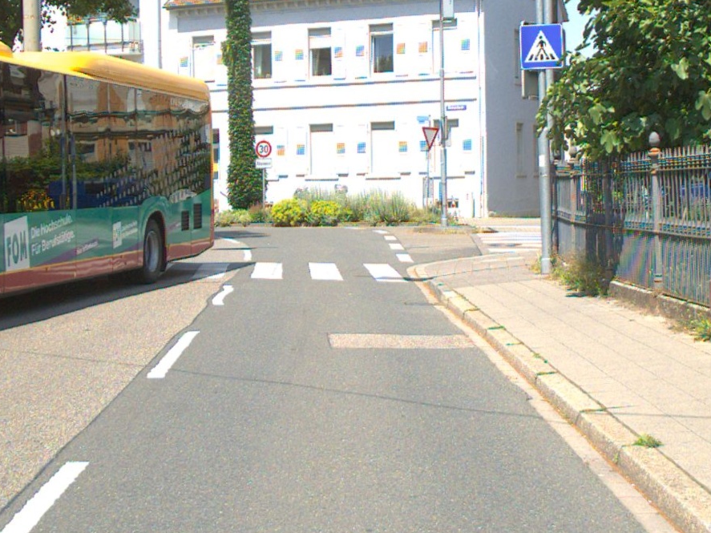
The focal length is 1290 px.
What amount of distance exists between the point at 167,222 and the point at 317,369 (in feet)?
32.2

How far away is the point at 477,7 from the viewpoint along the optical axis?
157 ft

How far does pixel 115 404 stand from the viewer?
890 cm

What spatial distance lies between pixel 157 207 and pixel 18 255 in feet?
15.8

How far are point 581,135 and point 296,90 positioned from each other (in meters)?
37.5

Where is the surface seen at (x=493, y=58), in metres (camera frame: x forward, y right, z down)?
(49.07, 5.27, -7.55)

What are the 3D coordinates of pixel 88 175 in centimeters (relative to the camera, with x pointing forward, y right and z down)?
(1778, -367, -120)

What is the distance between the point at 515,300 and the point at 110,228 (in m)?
5.76

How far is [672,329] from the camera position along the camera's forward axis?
1151 cm

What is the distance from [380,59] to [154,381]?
142 feet

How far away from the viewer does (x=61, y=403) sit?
8.84m

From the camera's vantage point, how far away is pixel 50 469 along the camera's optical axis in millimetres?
6939

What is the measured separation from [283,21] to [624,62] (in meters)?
38.0

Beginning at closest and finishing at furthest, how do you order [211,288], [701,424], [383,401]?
[701,424]
[383,401]
[211,288]

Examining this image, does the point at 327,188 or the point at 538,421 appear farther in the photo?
the point at 327,188

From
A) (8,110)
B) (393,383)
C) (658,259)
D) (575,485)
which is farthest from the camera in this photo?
(8,110)

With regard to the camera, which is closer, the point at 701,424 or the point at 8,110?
the point at 701,424

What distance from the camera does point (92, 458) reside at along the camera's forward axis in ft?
23.2

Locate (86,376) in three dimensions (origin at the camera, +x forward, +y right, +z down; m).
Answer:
(10.11, -2.09, 0.80)

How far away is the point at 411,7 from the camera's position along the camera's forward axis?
4885 cm

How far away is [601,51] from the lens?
50.0ft

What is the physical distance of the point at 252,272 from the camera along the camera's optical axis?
21.4 metres

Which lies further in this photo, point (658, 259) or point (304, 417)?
point (658, 259)
